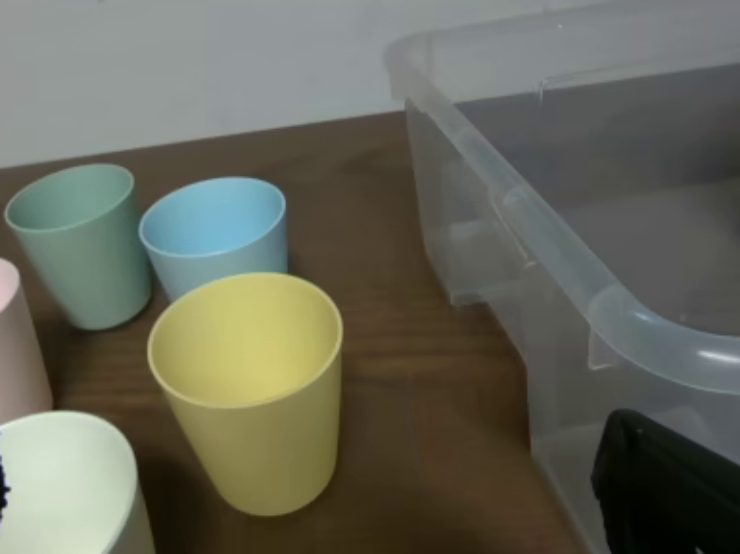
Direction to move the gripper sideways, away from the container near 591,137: left.
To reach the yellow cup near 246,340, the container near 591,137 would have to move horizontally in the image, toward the left.
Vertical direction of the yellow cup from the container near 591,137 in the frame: down
